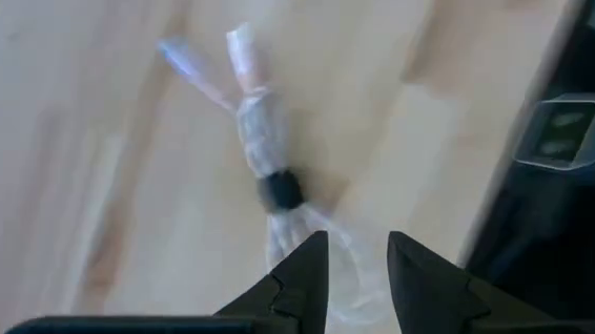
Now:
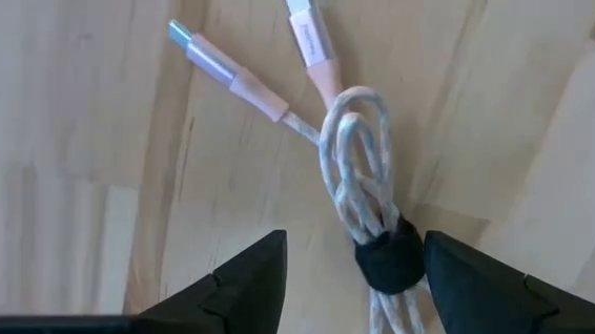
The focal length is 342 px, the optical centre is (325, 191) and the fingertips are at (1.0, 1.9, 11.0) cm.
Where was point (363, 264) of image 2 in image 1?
[261, 194]
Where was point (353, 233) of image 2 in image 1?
[256, 172]
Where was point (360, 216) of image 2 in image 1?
[261, 162]
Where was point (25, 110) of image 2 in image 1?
[64, 77]
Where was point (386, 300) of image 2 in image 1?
[277, 222]
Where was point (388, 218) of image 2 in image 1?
[279, 167]
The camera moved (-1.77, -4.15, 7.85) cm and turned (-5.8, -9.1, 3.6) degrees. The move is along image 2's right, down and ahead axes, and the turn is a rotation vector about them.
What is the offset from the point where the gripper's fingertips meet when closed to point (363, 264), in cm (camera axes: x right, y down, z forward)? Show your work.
Match in image 1: (261, 194)
Lens distortion: small
With the camera's turn undone = (261, 194) rotated by (5.8, 9.1, -3.6) degrees = (315, 162)
Shift in y = 162 - 264 = -102 px
Pixels from centre = 162 - 191 = -29 px
Depth = (focal length * move down - pixels from centre * move ahead) / shift = (342 * (-4.15) - (-29) * 7.85) / (-102) = (-1419.3 - (-227.65)) / (-102) = -1191.65 / (-102) = 11.7 cm
Right of the camera = (x - centre x) * depth / focal length = (363 - 325) * 11.7 / 342 = 1.3 cm
Down from the camera = (y - centre y) * depth / focal length = (264 - 191) * 11.7 / 342 = 2.5 cm
From the fingertips = (right, down, depth) - fingertips = (1.3, 2.5, 11.7) - (1.0, 1.9, 11.0) = (0.3, 0.6, 0.7) cm
Would closing now pinch that exact spot? yes
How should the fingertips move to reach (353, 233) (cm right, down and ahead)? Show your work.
Match in image 1: (256, 172)
Lens distortion: small
With the camera's turn undone = (256, 172) rotated by (5.8, 9.1, -3.6) degrees = (309, 140)
Shift in y = 140 - 233 = -93 px
Pixels from centre = 140 - 191 = -51 px
Depth = (focal length * move down - pixels from centre * move ahead) / shift = (342 * (-4.15) - (-51) * 7.85) / (-93) = (-1419.3 - (-400.35)) / (-93) = -1018.95 / (-93) = 11.0 cm
Right of the camera = (x - centre x) * depth / focal length = (353 - 325) * 11.0 / 342 = 0.9 cm
Down from the camera = (y - centre y) * depth / focal length = (233 - 191) * 11.0 / 342 = 1.4 cm
From the fingertips = (right, down, depth) - fingertips = (0.9, 1.4, 11.0) - (1.0, 1.9, 11.0) = (-0.1, -0.5, 0.0) cm
Would closing now pinch that exact spot? yes
